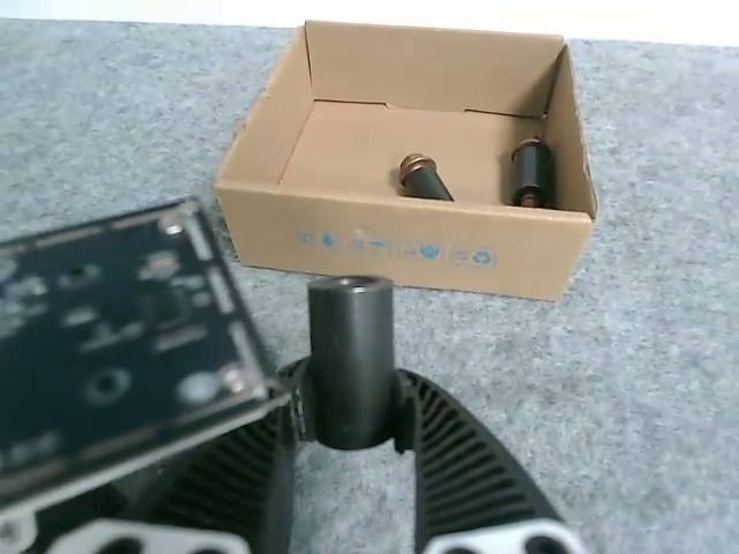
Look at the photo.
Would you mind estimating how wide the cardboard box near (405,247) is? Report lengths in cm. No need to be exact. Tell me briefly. For the cardboard box near (405,247), the width is 15 centimetres.
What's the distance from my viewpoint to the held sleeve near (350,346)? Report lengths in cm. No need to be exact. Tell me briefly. From the lens, the held sleeve near (350,346) is about 11 centimetres away.
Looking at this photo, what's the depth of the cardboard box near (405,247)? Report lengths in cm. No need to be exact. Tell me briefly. The estimated depth of the cardboard box near (405,247) from the camera is 22 centimetres.
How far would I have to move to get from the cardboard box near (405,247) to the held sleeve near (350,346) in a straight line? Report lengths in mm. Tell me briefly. From the cardboard box near (405,247) to the held sleeve near (350,346) it is 111 millimetres.
